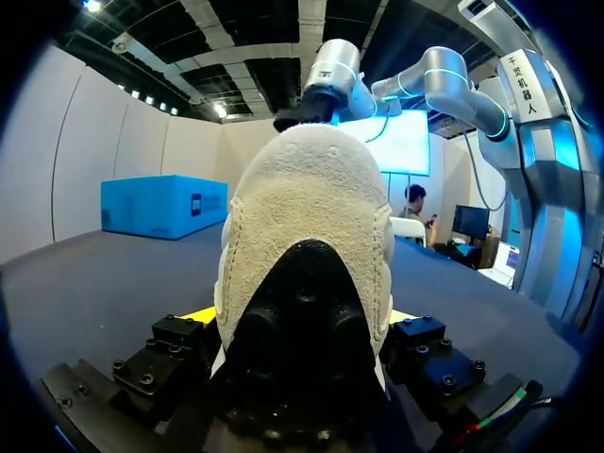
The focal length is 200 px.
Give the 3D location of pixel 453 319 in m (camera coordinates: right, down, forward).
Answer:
(0.161, 0.093, 0.148)

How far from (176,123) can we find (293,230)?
285.4cm

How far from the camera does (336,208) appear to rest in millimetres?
76

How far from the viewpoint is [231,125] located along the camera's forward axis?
8.141 ft

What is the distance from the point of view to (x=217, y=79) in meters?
3.661

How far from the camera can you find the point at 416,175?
59.33 inches

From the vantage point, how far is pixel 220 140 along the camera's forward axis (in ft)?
8.311

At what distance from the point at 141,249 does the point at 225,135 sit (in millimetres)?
2761

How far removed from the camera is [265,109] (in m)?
5.196

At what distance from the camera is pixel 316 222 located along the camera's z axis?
75 millimetres

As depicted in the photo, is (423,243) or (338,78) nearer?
(338,78)

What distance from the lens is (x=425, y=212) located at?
2014 millimetres

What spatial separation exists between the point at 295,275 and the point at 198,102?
249.72 inches

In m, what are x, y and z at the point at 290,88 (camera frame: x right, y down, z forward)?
(-0.272, -3.887, 4.416)

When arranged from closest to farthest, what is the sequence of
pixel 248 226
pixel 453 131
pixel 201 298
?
pixel 248 226, pixel 201 298, pixel 453 131

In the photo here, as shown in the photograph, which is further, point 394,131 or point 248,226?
point 394,131

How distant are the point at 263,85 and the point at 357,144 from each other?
220.77 inches

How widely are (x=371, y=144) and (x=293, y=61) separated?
12.716 ft

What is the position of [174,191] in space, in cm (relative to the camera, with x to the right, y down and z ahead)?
(-26.6, -8.4, 35.5)

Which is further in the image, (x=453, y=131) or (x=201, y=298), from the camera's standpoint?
(x=453, y=131)

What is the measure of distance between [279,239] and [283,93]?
589.0cm

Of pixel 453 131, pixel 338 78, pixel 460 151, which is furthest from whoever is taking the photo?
pixel 453 131

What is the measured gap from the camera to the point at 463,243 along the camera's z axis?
1.830 m
